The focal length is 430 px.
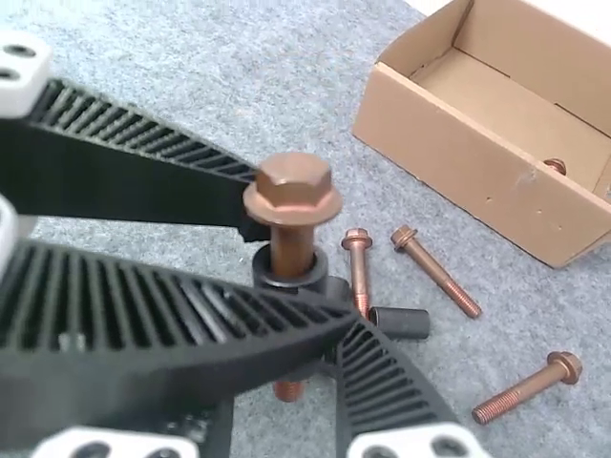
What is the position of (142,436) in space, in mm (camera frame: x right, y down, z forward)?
(-28, 34, 71)

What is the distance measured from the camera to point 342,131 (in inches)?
14.00

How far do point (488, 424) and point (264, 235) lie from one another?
211 mm

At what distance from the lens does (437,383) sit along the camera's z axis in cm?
25.7

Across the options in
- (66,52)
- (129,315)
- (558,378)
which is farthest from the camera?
(66,52)

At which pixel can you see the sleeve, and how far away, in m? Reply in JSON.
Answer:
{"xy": [318, 271], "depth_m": 0.100}

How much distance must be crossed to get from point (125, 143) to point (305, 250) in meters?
0.044

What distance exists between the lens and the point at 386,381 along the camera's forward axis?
0.092 metres

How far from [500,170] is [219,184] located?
9.40 inches

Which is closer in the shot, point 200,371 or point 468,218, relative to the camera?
point 200,371

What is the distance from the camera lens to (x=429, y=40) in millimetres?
378

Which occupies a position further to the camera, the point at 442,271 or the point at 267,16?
the point at 267,16

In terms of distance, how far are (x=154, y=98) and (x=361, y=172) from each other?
0.172 meters

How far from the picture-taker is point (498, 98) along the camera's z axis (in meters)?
0.408

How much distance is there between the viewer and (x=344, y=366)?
0.321ft

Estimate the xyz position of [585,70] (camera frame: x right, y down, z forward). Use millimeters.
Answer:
(240, -141, 381)

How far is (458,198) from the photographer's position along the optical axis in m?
0.326

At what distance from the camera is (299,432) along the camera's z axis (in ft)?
0.757
